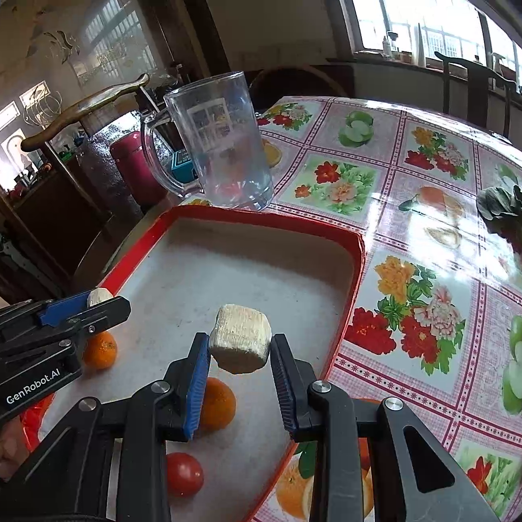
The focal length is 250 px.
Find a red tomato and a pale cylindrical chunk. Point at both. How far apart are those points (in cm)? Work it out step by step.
Red tomato: at (184, 468), depth ≈ 10.6 cm
Pale cylindrical chunk: at (242, 334), depth ≈ 11.5 cm
Offset across the image ≈ 8.7 cm
Depth offset = 11.5 - 10.6 = 0.9 cm
Total distance = sqrt(offset across the image^2 + depth offset^2) = sqrt(8.7^2 + 0.9^2) = 8.7 cm
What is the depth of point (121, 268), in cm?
22.7
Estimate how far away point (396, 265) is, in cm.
17.8
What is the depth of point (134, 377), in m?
0.176
